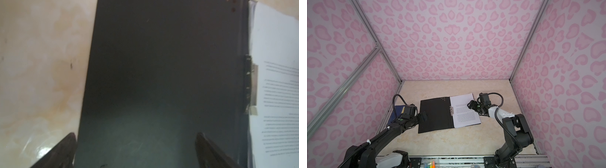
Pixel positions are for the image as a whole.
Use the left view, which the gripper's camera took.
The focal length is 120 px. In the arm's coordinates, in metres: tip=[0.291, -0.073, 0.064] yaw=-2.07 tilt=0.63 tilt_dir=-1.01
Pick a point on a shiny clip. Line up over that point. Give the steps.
Shiny clip: pixel (253, 89)
Going straight down, the gripper lands at: (118, 119)
Offset right in the picture ≈ 0.243 m
Offset up in the picture ≈ 0.027 m
Picture right, in the arm's axes = (cos(yaw), sin(yaw)) = (cos(-2.07), sin(-2.07)) = (-0.479, -0.878)
Picture up, in the arm's axes = (-sin(yaw), cos(yaw)) = (0.878, -0.479)
Move = offset right × picture right + offset up × picture up = 0.243 × (-0.479, -0.878) + 0.027 × (0.878, -0.479) = (-0.093, -0.226) m
New position = tip + move = (0.291, -0.073) + (-0.093, -0.226) = (0.198, -0.299) m
Distance to move = √((-0.093)² + (-0.226)²) = 0.244 m
Lined up already (within 0.02 m)? 0.244 ≥ 0.02, so no
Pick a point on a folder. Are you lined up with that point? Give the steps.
Folder: pixel (153, 73)
Going straight down, the gripper lands at: (118, 119)
Offset right in the picture ≈ 0.044 m
Offset up in the picture ≈ 0.050 m
Picture right, in the arm's axes = (cos(yaw), sin(yaw)) = (cos(-2.07), sin(-2.07)) = (-0.479, -0.878)
Picture up, in the arm's axes = (-sin(yaw), cos(yaw)) = (0.878, -0.479)
Move = offset right × picture right + offset up × picture up = 0.044 × (-0.479, -0.878) + 0.050 × (0.878, -0.479) = (0.023, -0.063) m
New position = tip + move = (0.291, -0.073) + (0.023, -0.063) = (0.314, -0.136) m
Distance to move = √(0.023² + (-0.063)²) = 0.067 m
Lined up (within 0.02 m)? 0.067 ≥ 0.02, so no
